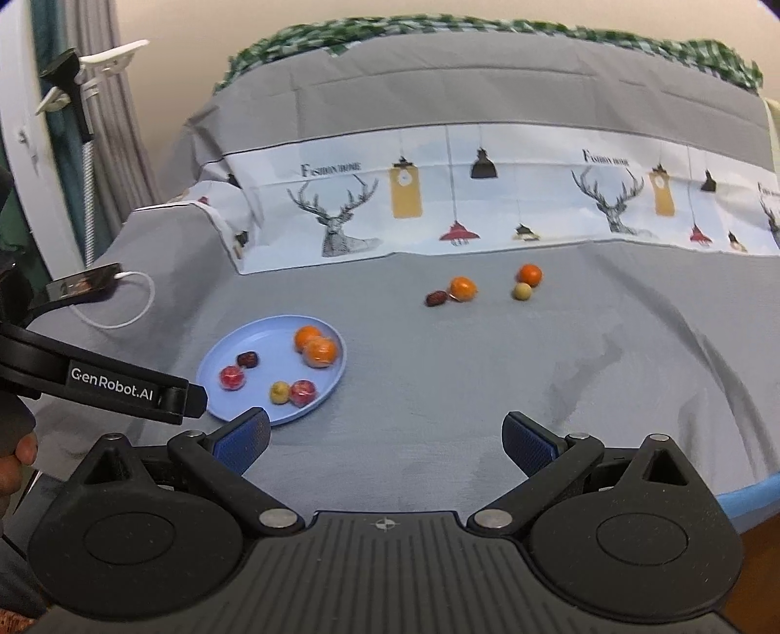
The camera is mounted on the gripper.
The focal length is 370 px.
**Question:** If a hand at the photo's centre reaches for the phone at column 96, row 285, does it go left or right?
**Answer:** left

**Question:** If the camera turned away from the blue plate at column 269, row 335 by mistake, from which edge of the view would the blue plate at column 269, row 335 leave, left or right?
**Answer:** left

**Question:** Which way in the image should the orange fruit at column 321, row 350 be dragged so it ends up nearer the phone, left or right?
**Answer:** left

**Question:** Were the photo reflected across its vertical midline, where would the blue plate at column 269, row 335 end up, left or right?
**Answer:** right

